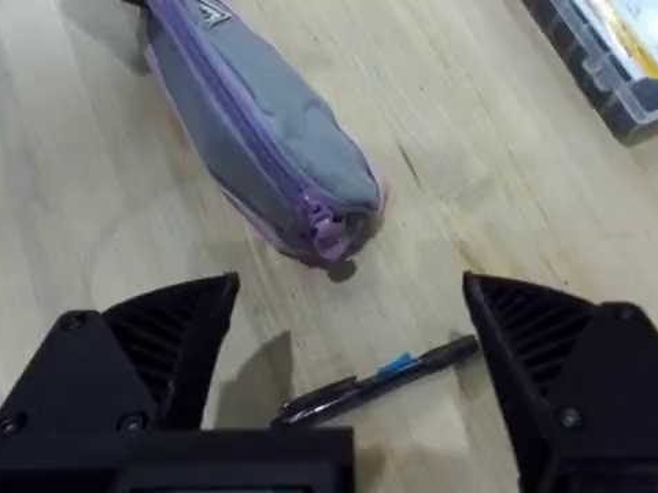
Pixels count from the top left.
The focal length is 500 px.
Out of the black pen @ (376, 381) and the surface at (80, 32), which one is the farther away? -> My answer is the surface at (80, 32).
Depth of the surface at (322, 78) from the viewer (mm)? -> Close to 358 mm.
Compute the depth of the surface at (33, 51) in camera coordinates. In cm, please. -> Around 38 cm.
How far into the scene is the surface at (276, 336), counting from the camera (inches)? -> Depth: 12 in.
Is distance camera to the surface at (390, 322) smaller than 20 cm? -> No
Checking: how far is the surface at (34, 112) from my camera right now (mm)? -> It's 359 mm away.
